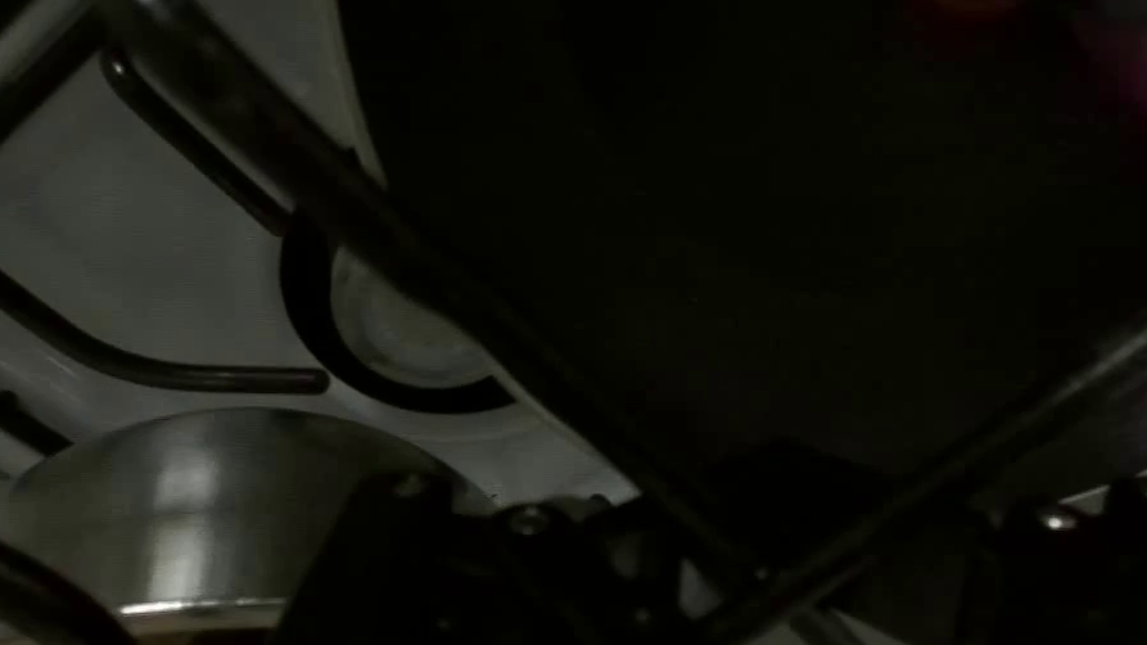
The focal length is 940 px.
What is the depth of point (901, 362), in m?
0.228
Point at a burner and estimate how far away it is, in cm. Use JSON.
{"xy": [389, 348], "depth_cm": 27.9}
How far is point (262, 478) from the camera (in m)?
0.182
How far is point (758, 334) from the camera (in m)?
0.220
